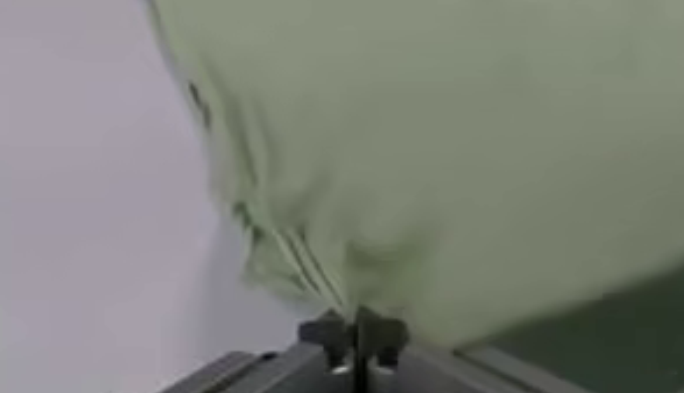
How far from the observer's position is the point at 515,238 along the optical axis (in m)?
0.351

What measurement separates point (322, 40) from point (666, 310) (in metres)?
0.251

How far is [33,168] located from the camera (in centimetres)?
42.8

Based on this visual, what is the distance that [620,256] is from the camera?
337 mm

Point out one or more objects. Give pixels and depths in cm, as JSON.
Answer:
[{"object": "shirt", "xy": [585, 80], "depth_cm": 41.4}]

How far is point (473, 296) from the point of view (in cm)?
33.3

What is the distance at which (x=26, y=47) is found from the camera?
0.527 m

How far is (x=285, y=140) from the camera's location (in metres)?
0.412

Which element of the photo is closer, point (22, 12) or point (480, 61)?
point (480, 61)

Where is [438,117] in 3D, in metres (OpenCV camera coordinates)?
(0.051, -0.043, 0.410)

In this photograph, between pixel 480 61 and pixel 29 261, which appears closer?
pixel 29 261

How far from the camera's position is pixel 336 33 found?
1.559 feet

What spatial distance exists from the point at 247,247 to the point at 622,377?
0.169m

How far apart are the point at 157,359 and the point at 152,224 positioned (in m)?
0.083

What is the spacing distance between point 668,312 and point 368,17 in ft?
0.832

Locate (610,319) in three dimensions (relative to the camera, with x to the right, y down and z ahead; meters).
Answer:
(0.110, 0.050, 0.324)

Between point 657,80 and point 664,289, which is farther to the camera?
point 657,80

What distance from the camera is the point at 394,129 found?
408 millimetres
